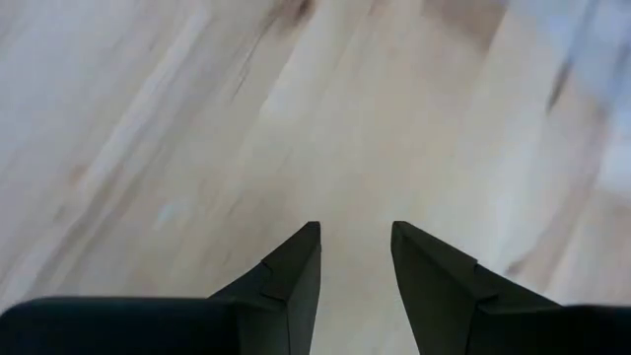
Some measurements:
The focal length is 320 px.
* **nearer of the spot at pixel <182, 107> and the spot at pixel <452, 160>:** the spot at pixel <182, 107>
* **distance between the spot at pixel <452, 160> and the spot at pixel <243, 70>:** 4.3 inches
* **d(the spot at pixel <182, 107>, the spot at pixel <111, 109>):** 1.0 inches
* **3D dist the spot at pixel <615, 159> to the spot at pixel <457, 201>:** 4.4 inches
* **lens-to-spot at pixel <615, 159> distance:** 7.3 inches
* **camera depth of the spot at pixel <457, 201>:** 6.2 inches
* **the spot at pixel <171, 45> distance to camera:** 5.2 inches
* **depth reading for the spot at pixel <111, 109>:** 4.9 inches
